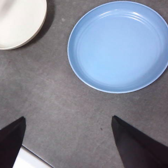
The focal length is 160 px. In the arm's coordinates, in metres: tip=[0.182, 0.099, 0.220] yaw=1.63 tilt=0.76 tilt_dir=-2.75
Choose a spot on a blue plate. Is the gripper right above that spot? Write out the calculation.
Blue plate: pixel (120, 45)
Spot straight below the gripper: (98, 132)
Error right in the picture ~ 0.057 m
Error up in the picture ~ 0.176 m
Picture right, in the arm's axes = (cos(yaw), sin(yaw)) = (cos(1.63), sin(1.63)) = (-0.059, 0.998)
Picture up, in the arm's axes = (-sin(yaw), cos(yaw)) = (-0.998, -0.059)
Move = error right * picture right + error up * picture up = 0.057 * (-0.059, 0.998) + 0.176 * (-0.998, -0.059) = (-0.179, 0.047) m
Target = tip + move = (0.182, 0.099) + (-0.179, 0.047) = (0.003, 0.146) m
Length of the move = sqrt((-0.179)**2 + 0.047**2) = 0.185 m
Lined up (within 0.02 m)? 0.185 >= 0.02, so no
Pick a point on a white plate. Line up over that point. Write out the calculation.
White plate: pixel (11, 22)
Spot straight below the gripper: (98, 132)
Error right in the picture ~ -0.217 m
Error up in the picture ~ 0.282 m
Picture right, in the arm's axes = (cos(yaw), sin(yaw)) = (cos(1.63), sin(1.63)) = (-0.059, 0.998)
Picture up, in the arm's axes = (-sin(yaw), cos(yaw)) = (-0.998, -0.059)
Move = error right * picture right + error up * picture up = -0.217 * (-0.059, 0.998) + 0.282 * (-0.998, -0.059) = (-0.269, -0.233) m
Target = tip + move = (0.182, 0.099) + (-0.269, -0.233) = (-0.087, -0.134) m
Length of the move = sqrt((-0.269)**2 + (-0.233)**2) = 0.356 m
Lined up to begin with (within 0.02 m)? 0.356 >= 0.02, so no
